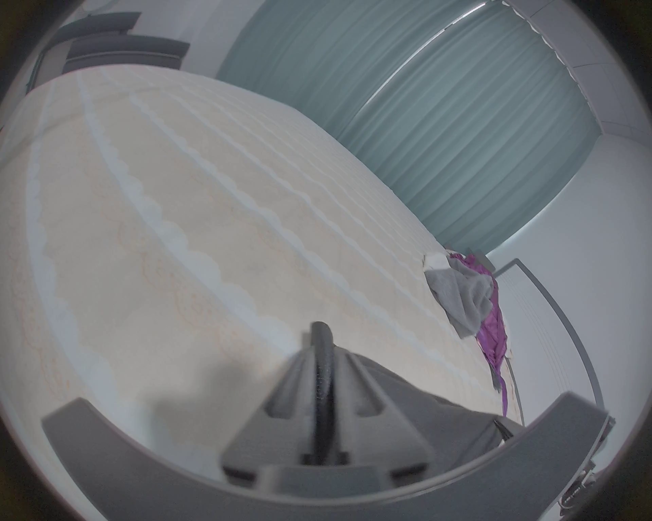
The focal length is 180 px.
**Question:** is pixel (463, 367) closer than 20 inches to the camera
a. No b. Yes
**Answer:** b

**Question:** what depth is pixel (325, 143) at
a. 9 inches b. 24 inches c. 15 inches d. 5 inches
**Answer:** b

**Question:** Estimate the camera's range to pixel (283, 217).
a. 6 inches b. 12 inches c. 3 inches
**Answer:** a

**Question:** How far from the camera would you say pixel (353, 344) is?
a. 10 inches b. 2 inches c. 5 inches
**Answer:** c

